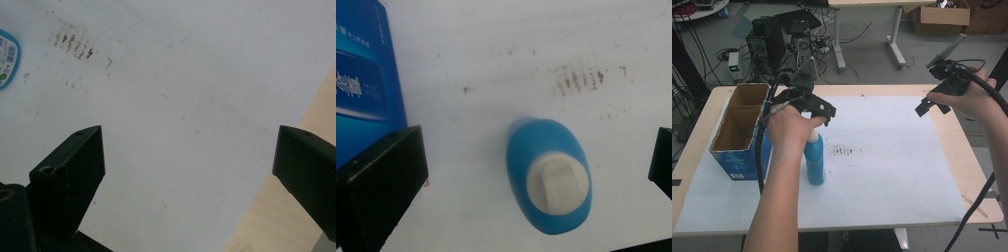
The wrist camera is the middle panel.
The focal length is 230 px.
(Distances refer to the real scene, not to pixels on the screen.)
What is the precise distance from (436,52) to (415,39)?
0.108ft

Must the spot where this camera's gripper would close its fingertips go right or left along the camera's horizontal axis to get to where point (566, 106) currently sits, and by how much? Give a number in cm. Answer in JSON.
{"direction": "right", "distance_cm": 6.9}

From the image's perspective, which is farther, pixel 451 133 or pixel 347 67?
pixel 451 133

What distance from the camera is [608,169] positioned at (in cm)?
30.3

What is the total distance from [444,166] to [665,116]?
306 mm

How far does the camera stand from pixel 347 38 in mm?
213

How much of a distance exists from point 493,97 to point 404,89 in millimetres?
117

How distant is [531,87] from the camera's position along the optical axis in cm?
30.2

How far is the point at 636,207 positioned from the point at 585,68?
0.664 feet

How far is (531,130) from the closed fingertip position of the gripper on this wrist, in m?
0.03

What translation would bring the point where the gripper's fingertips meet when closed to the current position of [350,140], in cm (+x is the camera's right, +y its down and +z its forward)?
(-14.3, 0.4, 8.2)

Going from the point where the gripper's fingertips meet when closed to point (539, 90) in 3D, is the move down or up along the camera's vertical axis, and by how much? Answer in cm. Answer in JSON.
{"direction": "up", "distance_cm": 5.4}

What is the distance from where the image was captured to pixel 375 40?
26.2 centimetres

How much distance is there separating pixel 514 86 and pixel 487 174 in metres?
0.12

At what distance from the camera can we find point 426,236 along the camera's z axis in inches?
12.23

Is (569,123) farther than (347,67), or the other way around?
(569,123)

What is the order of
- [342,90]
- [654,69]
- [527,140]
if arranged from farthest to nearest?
[654,69]
[342,90]
[527,140]

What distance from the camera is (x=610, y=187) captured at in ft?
0.99

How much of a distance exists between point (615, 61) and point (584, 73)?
1.80 inches

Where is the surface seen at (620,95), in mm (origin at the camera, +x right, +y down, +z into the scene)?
(158, -40, 299)

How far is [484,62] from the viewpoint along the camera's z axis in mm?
303

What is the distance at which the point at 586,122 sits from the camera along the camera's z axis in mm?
302

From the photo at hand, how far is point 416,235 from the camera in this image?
0.31 metres

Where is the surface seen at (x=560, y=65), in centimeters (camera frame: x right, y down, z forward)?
(7.5, -8.1, 30.1)

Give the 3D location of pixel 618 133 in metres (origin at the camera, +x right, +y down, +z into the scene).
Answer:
(0.155, 0.011, 0.301)

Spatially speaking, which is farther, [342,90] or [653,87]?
[653,87]

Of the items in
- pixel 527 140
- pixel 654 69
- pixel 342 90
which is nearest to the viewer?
pixel 527 140
